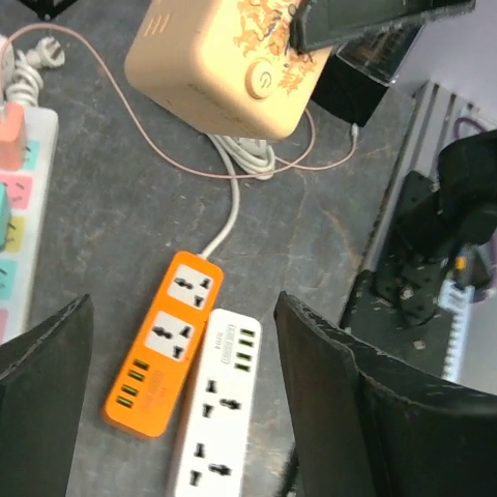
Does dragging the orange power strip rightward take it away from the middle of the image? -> no
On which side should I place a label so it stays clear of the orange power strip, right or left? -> right
